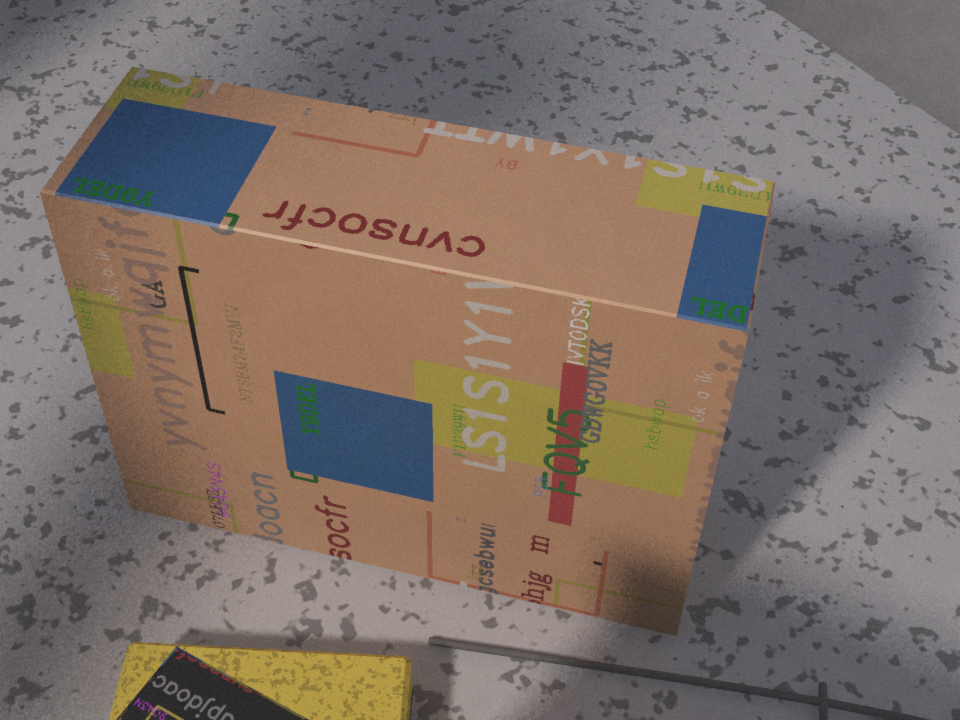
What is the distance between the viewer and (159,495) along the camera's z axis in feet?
1.740

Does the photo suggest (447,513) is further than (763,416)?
No

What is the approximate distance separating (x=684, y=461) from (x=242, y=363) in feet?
0.489

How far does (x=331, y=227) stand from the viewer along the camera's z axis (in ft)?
1.352

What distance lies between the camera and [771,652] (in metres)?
0.506

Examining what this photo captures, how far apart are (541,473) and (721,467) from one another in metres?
0.131

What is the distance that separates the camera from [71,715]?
483 mm

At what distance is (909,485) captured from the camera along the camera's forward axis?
55.9 centimetres

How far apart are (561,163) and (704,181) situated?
0.148ft

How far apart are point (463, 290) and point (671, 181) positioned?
0.256 ft

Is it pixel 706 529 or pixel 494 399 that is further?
pixel 706 529

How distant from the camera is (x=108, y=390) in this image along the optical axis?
488 mm

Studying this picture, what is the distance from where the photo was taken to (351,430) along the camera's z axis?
46.8cm

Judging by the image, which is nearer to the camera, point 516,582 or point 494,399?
point 494,399

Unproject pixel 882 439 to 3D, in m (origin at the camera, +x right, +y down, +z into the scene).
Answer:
(0.169, 0.033, 0.575)

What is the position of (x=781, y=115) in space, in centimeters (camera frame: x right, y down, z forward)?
(15.9, -12.9, 72.2)

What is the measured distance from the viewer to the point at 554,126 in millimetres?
713
